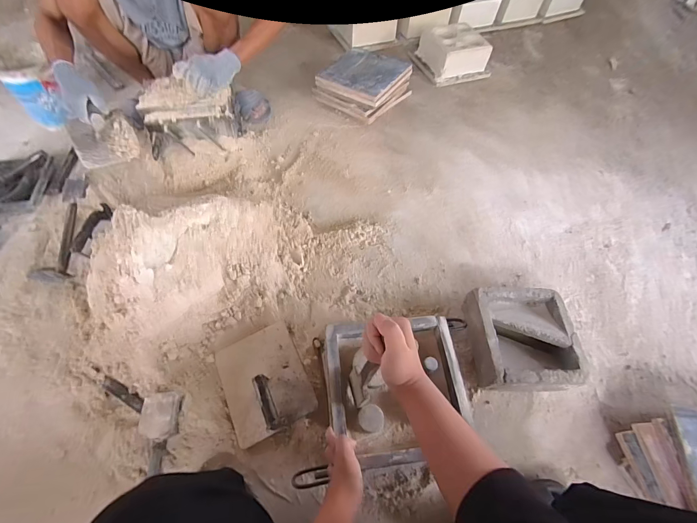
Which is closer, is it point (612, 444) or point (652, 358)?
point (612, 444)

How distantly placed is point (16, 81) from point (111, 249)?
2.385 ft

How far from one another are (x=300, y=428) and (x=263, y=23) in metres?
1.038

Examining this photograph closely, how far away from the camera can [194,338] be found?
2.396 ft

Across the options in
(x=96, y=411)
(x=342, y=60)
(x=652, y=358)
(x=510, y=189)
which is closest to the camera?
(x=96, y=411)

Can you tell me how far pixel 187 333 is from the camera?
72.4 cm

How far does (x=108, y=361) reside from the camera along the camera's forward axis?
66.9 centimetres

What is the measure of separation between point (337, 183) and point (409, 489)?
778 millimetres

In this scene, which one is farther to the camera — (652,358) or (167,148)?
(167,148)

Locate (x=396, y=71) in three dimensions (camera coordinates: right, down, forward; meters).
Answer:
(0.160, -0.635, 1.117)

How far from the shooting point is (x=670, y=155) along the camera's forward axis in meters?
1.062

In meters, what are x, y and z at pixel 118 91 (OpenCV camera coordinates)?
(-0.798, -0.589, 1.161)

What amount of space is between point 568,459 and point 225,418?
67.9 cm

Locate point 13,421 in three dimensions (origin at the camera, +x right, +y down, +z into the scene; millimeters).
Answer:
(-651, 311, 651)

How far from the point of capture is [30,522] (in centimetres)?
57.7

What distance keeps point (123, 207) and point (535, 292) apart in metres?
0.873

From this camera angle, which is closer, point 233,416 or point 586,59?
point 233,416

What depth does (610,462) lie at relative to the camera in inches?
25.68

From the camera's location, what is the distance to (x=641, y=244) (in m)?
0.888

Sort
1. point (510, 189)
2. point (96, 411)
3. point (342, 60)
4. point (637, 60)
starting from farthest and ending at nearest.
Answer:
point (637, 60) → point (342, 60) → point (510, 189) → point (96, 411)

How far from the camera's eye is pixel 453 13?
1.337m

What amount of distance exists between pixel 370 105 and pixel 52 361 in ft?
3.453

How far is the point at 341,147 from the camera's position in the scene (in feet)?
3.527
